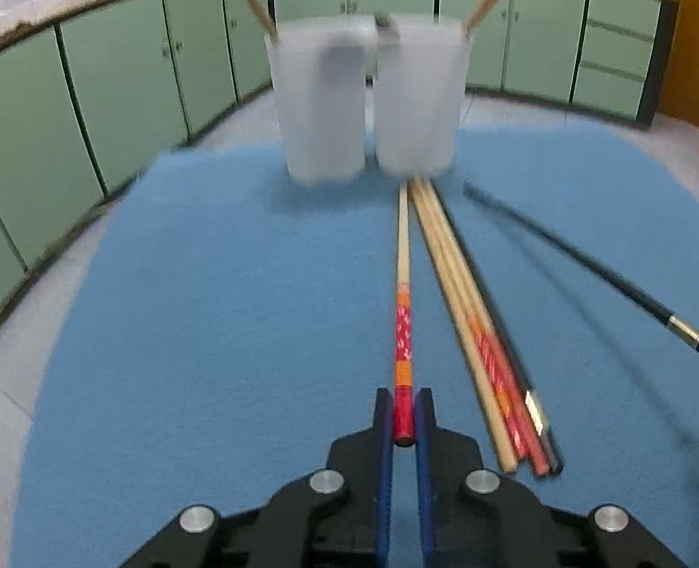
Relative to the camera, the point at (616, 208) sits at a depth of 28 centimeters.
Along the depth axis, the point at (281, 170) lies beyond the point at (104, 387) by 15 centimeters.
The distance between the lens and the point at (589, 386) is 17 centimeters.
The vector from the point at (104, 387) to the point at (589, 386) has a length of 25 centimeters.
